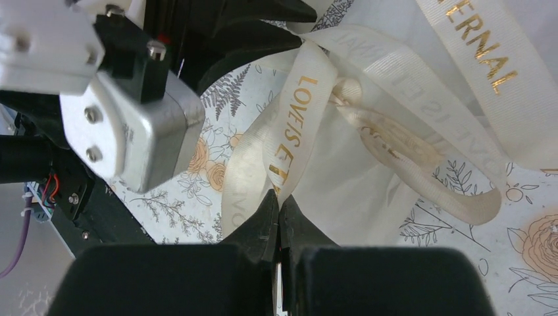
[request] Depth of the spot at pixel (487, 74) from the viewer?
[reply] The camera is 11.6 centimeters from the spot at pixel (487, 74).
[request] The spot at pixel (37, 246) closer than the spot at pixel (214, 252)?
[reply] no
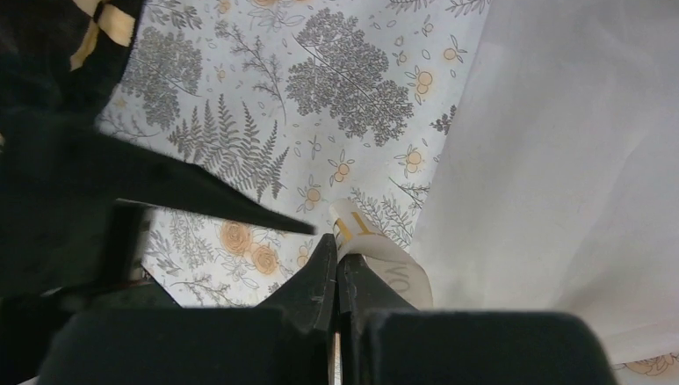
[request] Depth of the spot at pixel (666, 233) from the viewer?
[reply] The camera is 20.6 centimeters from the spot at pixel (666, 233).
[request] The spot at pixel (398, 211) closer than the spot at pixel (564, 87)?
[reply] no
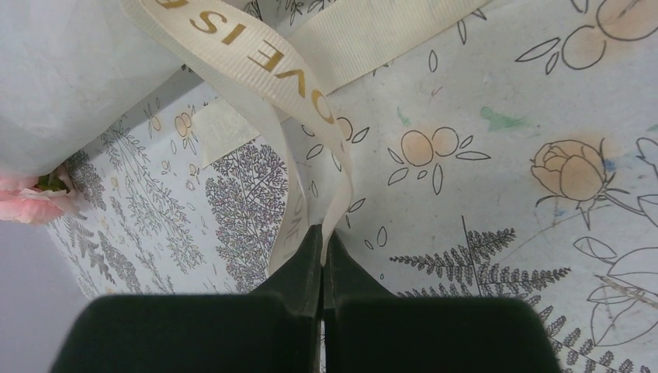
[request] Depth of the spot at pixel (40, 85) from the viewer?
[reply] The camera is 14.7 centimeters from the spot at pixel (40, 85).
[request] The spot at pixel (396, 239) closer than the spot at pixel (361, 32)?
[reply] no
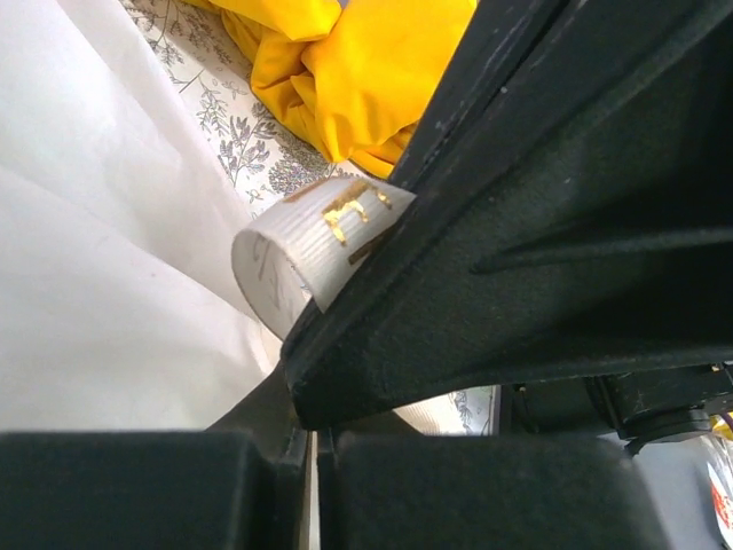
[request] Depth of the spot at pixel (615, 150) from the viewer?
[reply] The camera is 6.6 centimeters from the spot at pixel (615, 150).
[request] The spot at pixel (294, 47) closer than the spot at pixel (212, 324)?
[reply] no
